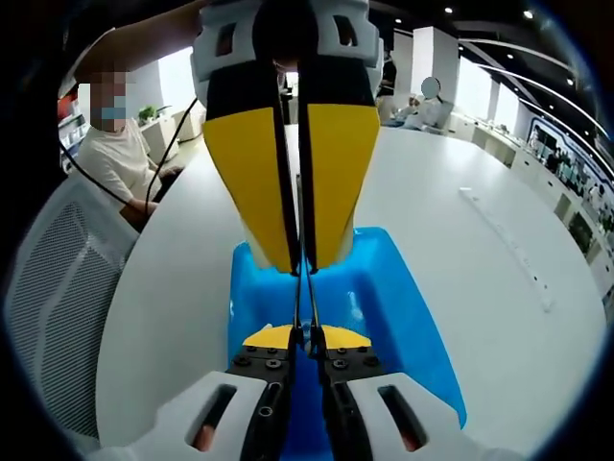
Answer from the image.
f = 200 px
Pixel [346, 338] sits 8.7cm from the camera.
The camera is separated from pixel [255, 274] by 16.0cm.
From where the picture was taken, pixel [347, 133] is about 4.8cm away.
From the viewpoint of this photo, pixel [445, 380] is 7.4cm away.
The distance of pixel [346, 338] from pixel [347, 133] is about 8.5cm.
